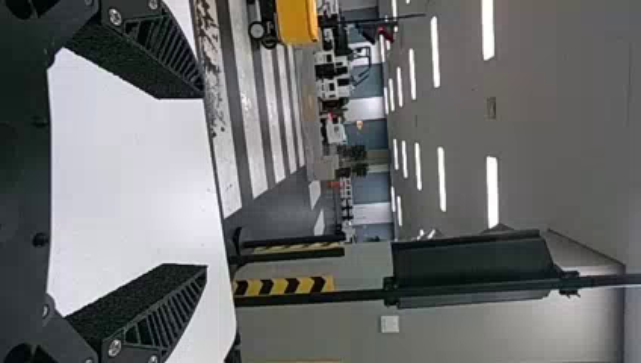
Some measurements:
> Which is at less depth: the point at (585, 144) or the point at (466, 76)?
point at (585, 144)
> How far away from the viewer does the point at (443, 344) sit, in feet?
7.5
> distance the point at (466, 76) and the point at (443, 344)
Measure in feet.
12.2
